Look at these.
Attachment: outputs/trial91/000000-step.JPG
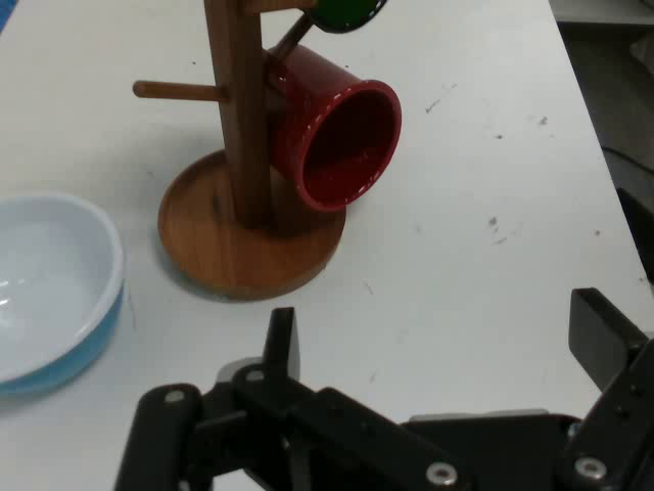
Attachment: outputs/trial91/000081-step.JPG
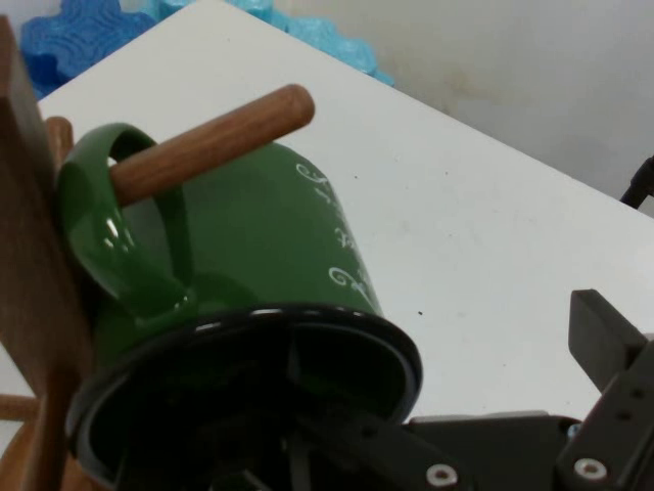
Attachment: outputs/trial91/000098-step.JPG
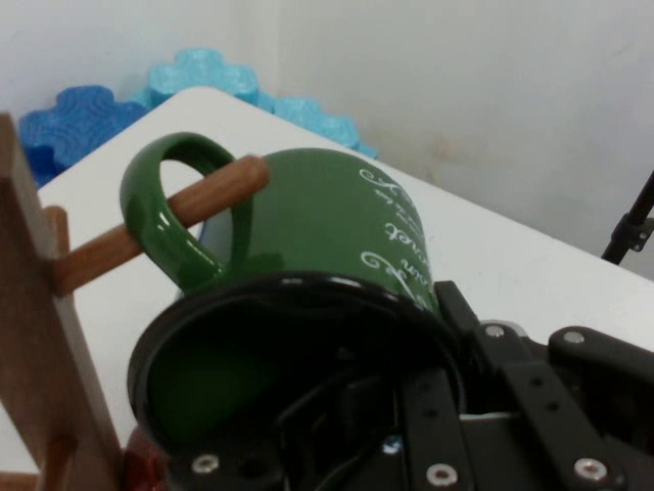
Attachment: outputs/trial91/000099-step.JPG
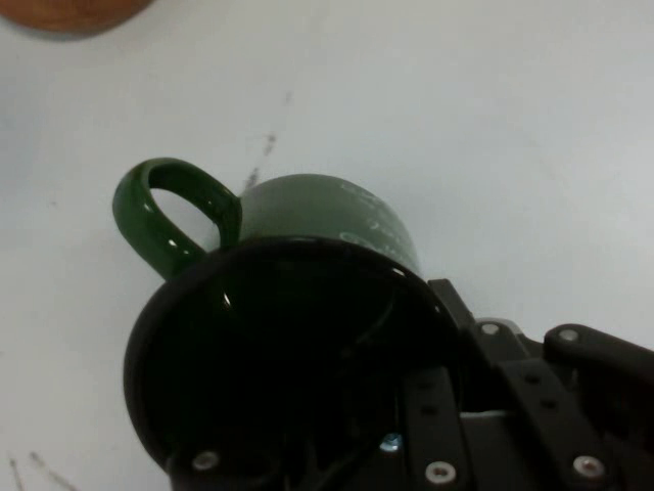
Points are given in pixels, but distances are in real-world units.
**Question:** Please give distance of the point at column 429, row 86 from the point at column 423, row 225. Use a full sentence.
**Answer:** The vector from the point at column 429, row 86 to the point at column 423, row 225 has a length of 7.0 cm.

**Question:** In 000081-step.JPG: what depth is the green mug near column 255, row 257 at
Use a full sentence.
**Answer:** The green mug near column 255, row 257 is at a depth of 14.9 cm.

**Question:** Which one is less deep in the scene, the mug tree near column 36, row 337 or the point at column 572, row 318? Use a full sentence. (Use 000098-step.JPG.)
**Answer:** Of the mug tree near column 36, row 337 and the point at column 572, row 318, nearest the camera position is the mug tree near column 36, row 337.

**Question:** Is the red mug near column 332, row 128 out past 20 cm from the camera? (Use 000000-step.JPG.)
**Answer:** yes

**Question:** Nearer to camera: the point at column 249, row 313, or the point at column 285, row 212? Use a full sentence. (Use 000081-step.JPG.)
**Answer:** Checking the point at column 249, row 313 against the point at column 285, row 212, the one with less depth is the point at column 249, row 313.

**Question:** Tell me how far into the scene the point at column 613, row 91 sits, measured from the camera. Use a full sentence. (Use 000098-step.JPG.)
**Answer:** Seen from the camera, the point at column 613, row 91 lies at a depth of 87.2 cm.

